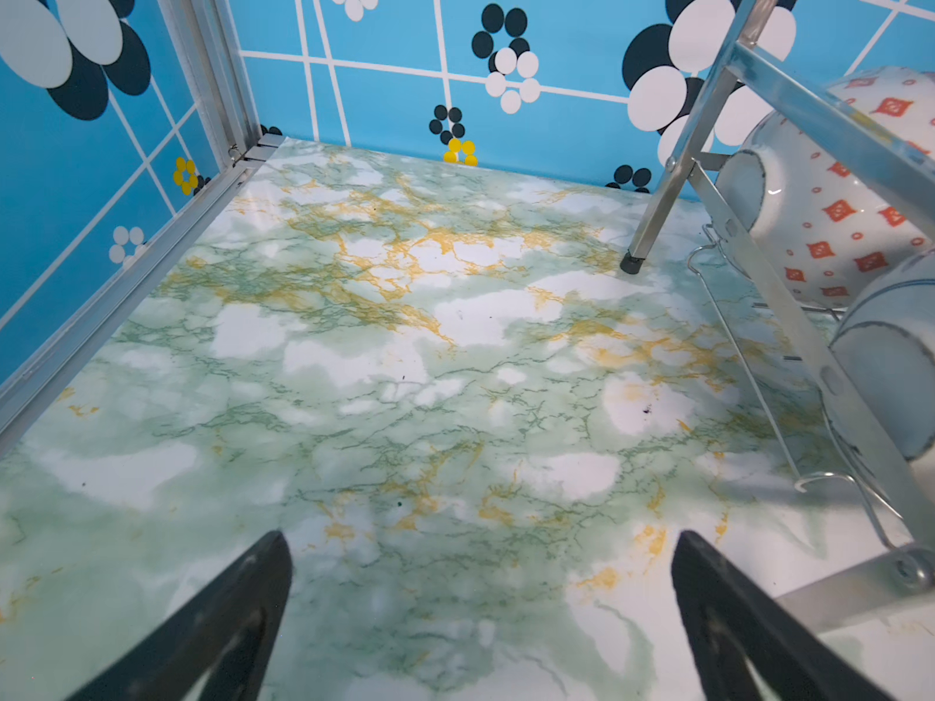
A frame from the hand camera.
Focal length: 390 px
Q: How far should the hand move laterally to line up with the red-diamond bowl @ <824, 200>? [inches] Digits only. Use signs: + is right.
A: 6.6
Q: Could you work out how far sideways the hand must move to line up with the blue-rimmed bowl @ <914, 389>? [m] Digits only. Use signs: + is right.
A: 0.146
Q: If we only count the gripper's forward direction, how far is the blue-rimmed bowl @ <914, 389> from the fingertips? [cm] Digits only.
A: 4.5
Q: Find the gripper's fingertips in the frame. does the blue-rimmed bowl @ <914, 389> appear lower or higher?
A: higher
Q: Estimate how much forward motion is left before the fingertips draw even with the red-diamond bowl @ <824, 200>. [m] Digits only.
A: 0.131
